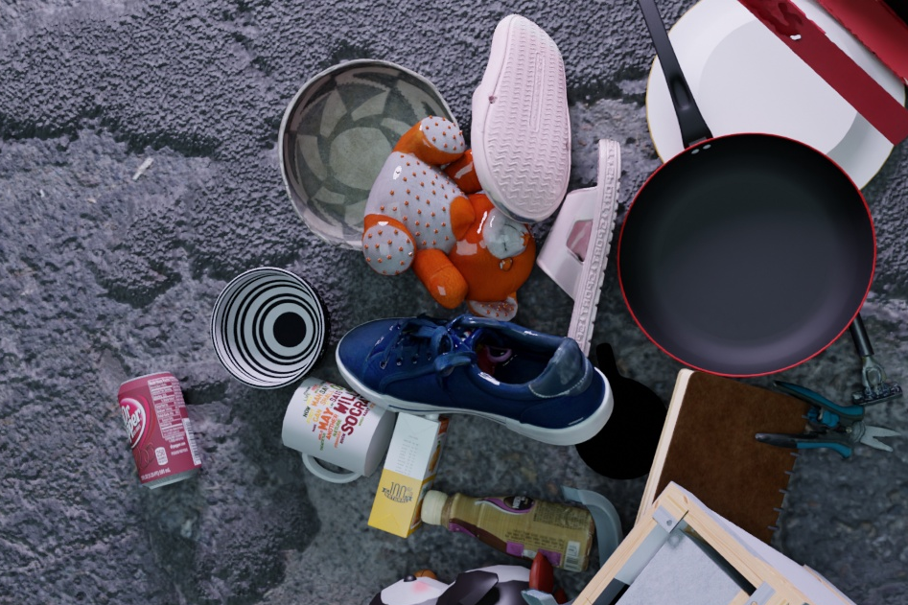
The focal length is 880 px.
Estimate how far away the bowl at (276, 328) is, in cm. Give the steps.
Opposite edges: (268, 267), (268, 389)
Real size across the line of sight ≈ 12.5 cm
Size in pixels = 389 - 267 = 122 px
Depth = focal length · real size / size in pixels = 880 · 12.5 / 122 = 90.2 cm
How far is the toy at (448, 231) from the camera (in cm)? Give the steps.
Opposite edges: (376, 176), (535, 258)
Real size across the line of sight ≈ 16.3 cm
Size in pixels = √((535 - 376)² + (258 - 176)²) = 179 px
Depth = focal length · real size / size in pixels = 880 · 16.3 / 179 = 80.1 cm
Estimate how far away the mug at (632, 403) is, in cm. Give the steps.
Opposite edges: (610, 344), (588, 466)
Real size across the line of sight ≈ 11.4 cm
Size in pixels = √((610 - 588)² + (466 - 344)²) = 124 px
Depth = focal length · real size / size in pixels = 880 · 11.4 / 124 = 80.9 cm
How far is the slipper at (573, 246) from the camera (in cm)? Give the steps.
Opposite edges: (608, 139), (568, 336)
Real size across the line of sight ≈ 18.8 cm
Size in pixels = √((608 - 568)² + (336 - 139)²) = 201 px
Depth = focal length · real size / size in pixels = 880 · 18.8 / 201 = 82.3 cm
